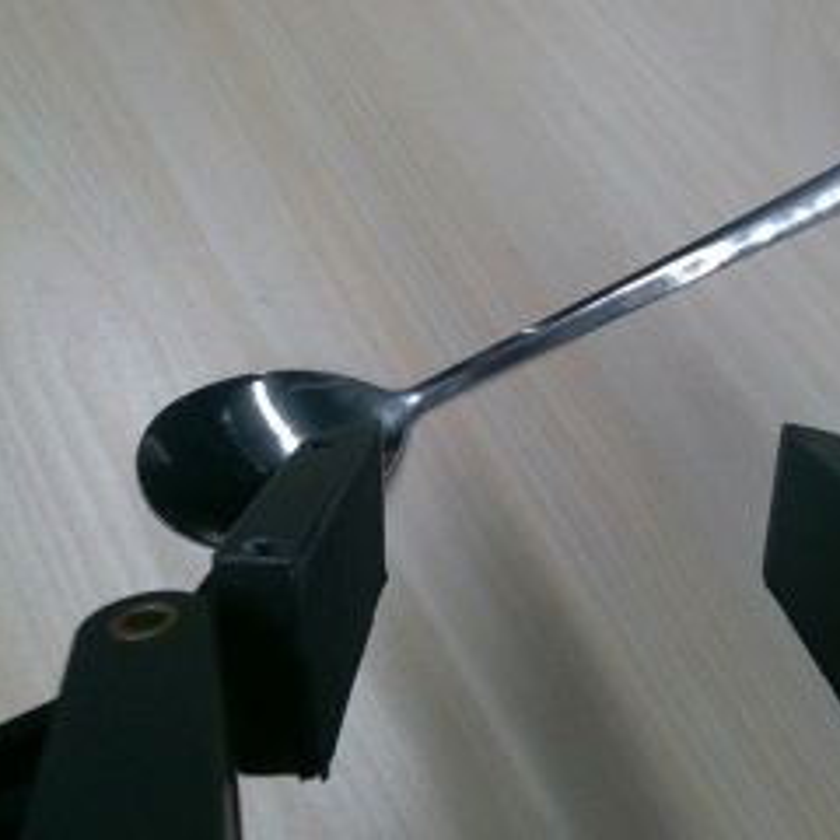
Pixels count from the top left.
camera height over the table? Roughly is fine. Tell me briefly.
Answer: The camera is at 16 centimetres.
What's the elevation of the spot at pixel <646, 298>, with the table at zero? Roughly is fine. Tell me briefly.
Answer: Its height is 0 centimetres.
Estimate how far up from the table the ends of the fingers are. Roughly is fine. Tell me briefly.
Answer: The tips are 5 centimetres up.
